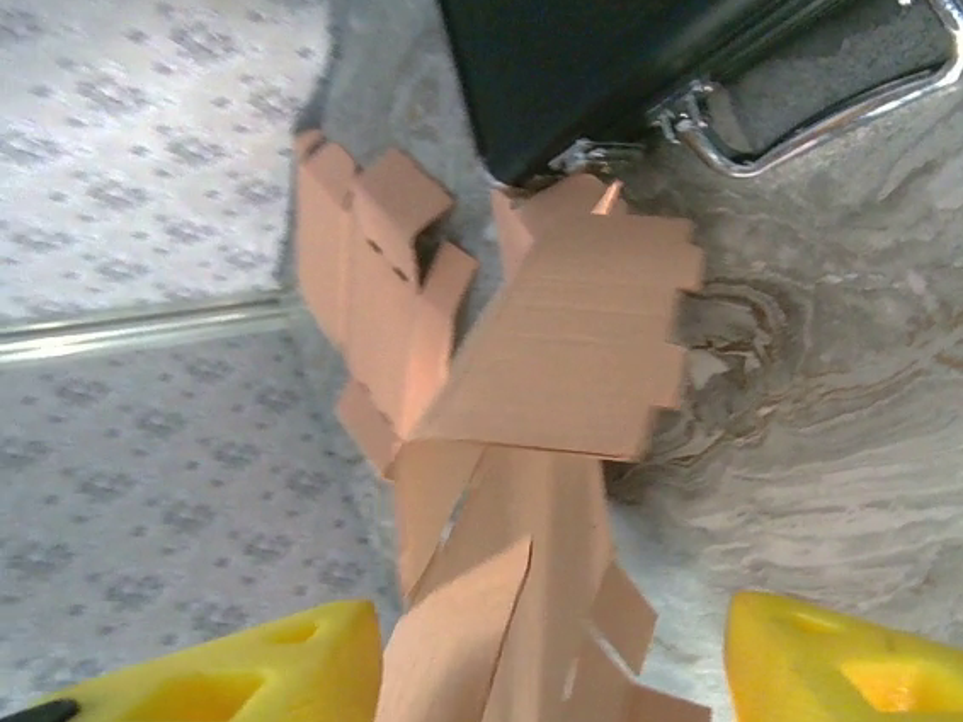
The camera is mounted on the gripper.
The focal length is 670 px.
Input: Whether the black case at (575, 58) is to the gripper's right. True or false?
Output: true
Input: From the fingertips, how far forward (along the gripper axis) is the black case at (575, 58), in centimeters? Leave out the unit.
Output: 21.5
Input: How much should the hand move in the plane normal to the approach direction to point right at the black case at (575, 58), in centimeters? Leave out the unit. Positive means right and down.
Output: (1.1, -7.5)
